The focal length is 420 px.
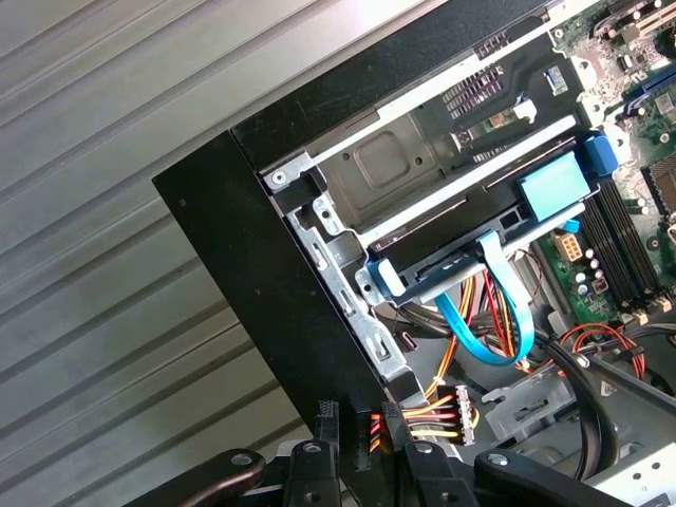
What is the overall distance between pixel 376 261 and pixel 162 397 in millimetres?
260

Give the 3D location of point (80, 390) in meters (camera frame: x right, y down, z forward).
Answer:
(-0.216, 0.110, 0.346)

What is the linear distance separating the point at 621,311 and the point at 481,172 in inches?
9.51

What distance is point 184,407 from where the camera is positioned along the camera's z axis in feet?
1.16

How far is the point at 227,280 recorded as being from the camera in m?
0.16

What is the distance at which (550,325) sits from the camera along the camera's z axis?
0.35m

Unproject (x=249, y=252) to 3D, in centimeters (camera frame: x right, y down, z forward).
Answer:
(-3.4, -0.2, 16.2)

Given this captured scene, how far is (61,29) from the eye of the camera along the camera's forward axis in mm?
311

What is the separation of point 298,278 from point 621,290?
0.970 ft

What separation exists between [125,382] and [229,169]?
272mm

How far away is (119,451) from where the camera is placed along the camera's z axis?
0.35 metres

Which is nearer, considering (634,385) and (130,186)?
(634,385)

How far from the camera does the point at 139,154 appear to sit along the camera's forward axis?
1.070 ft

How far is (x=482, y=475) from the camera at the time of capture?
0.10 m

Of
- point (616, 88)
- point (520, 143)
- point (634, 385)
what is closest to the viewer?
point (520, 143)

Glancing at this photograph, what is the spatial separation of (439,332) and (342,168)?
0.478ft

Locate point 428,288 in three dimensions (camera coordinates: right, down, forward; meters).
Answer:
(0.042, 0.014, 0.195)

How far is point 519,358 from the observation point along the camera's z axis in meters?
0.19

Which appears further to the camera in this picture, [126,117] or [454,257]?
[126,117]

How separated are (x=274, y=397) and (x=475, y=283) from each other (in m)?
0.19

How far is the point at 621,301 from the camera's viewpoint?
333 mm

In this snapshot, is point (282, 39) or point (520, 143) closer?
point (520, 143)

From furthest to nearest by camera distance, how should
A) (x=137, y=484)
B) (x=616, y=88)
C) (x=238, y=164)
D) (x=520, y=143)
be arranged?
(x=137, y=484), (x=616, y=88), (x=520, y=143), (x=238, y=164)
